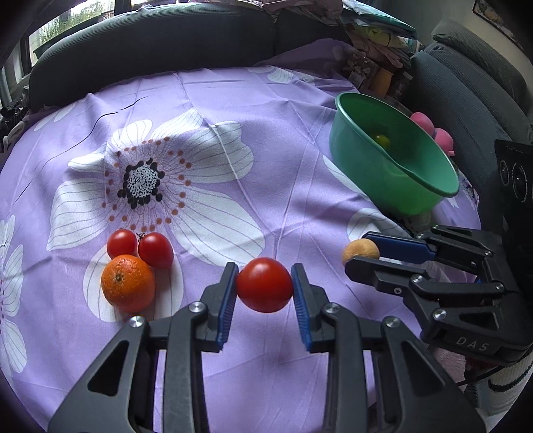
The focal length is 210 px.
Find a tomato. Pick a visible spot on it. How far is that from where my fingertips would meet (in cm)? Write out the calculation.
Where the fingertips would meet: pixel (267, 271), depth ≈ 13.1 cm
Tomato: pixel (264, 284), depth ≈ 9.9 cm
Ahead = object depth - fingertip depth = 9.9 - 13.1 = -3.2 cm
Right of the fingertips ≈ -0.1 cm
Down from the fingertips ≈ -0.1 cm
Straight-line distance = sqrt(ahead^2 + right^2 + down^2) = sqrt((-3.2)^2 + (-0.1)^2 + (-0.1)^2) = 3.2 cm
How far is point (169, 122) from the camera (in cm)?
22.0
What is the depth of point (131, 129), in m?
0.202
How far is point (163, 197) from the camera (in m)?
0.173
